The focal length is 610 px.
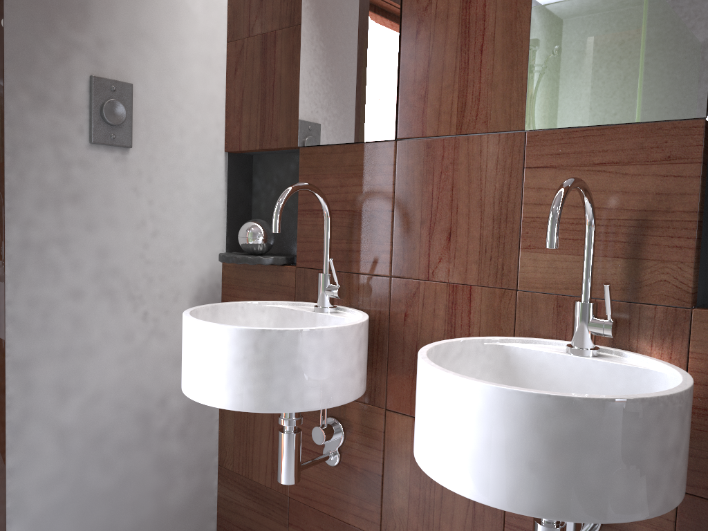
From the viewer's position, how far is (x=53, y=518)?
4.94ft

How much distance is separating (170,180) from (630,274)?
3.89ft

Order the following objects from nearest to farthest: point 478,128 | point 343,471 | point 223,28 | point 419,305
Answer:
point 478,128
point 419,305
point 343,471
point 223,28

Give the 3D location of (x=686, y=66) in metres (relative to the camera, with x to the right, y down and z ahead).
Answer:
(0.56, -0.33, 1.03)

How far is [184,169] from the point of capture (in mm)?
1719

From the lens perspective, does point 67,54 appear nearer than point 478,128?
No

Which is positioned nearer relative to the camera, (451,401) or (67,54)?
(451,401)

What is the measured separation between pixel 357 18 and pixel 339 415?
3.21 ft

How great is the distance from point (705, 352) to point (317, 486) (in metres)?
1.00

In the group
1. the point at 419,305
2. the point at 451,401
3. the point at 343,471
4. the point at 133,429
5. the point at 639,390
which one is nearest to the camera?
the point at 451,401

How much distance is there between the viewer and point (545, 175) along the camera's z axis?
1193 mm

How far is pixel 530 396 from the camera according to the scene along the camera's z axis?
2.62ft

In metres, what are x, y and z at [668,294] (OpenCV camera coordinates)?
(0.54, 0.05, 1.06)

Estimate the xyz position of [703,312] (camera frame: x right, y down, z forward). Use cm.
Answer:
(59, 8, 103)

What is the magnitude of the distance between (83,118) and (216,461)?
106 centimetres

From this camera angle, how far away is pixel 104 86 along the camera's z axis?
4.96ft

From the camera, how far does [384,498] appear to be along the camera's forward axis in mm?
1474

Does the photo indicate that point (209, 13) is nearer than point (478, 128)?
No

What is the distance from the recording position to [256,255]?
1.70 meters

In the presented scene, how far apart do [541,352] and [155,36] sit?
1257 millimetres

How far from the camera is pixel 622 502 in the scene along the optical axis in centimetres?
79

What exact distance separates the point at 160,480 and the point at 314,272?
75 centimetres

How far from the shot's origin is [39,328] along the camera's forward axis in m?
1.44
